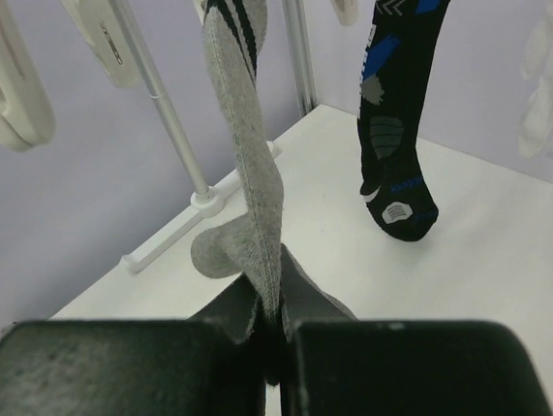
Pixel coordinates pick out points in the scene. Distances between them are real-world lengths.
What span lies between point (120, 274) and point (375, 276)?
0.424m

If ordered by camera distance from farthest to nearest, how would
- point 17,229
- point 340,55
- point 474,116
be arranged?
point 340,55
point 474,116
point 17,229

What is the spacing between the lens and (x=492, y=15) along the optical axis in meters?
0.509

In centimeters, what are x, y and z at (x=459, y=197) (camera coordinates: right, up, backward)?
(30.3, 1.8, -62.3)

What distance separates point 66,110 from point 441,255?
58.7 cm

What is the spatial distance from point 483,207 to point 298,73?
471 mm

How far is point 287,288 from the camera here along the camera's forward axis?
3.89 inches

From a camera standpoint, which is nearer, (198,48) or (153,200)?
(198,48)

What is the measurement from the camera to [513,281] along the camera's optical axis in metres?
0.509

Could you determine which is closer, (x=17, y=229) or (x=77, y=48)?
(x=77, y=48)

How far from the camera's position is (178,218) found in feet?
2.260

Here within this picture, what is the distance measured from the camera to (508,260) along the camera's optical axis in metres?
0.531

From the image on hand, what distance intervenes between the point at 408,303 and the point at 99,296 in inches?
19.18

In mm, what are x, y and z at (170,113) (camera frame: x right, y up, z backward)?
(-156, 138, -554)

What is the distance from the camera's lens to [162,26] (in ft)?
1.916

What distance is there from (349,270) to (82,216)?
446 millimetres

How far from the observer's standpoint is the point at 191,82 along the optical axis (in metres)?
0.666

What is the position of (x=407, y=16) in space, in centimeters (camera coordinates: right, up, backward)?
(10.8, 15.8, -30.9)

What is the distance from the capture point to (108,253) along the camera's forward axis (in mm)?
702

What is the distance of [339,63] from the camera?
0.767 m

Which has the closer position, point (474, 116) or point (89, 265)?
point (474, 116)

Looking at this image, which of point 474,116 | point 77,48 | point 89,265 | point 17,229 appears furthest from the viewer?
point 89,265

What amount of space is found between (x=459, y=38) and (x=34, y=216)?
2.305 feet
